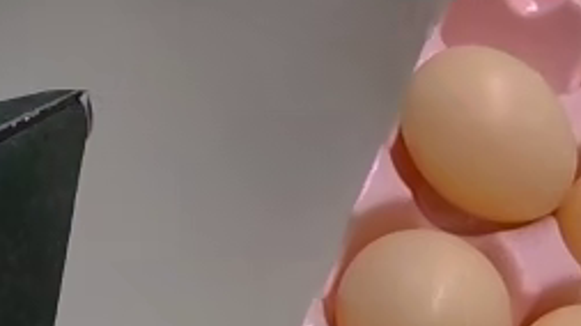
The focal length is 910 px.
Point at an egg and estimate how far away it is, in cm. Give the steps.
Position in the image: (423, 311)
Edge pixels: (334, 316), (510, 316)
Apparent size = 510 - 334 = 176 px
Physical size: about 4.0 cm
Distance from the camera = focal length * physical size / apparent size = 910 * 4.0 / 176 = 20.7 cm
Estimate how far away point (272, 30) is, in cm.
29.2
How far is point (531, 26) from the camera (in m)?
0.286
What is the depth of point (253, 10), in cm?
29.5
